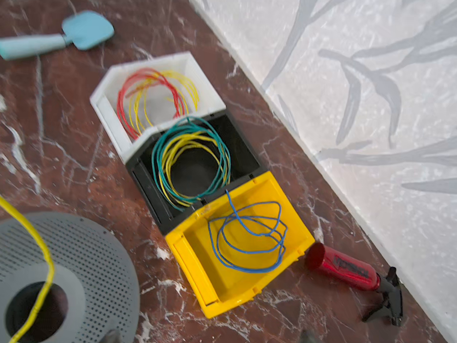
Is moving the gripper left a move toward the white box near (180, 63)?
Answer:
yes
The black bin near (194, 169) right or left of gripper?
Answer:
left
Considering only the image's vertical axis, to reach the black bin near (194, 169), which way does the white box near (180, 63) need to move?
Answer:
down
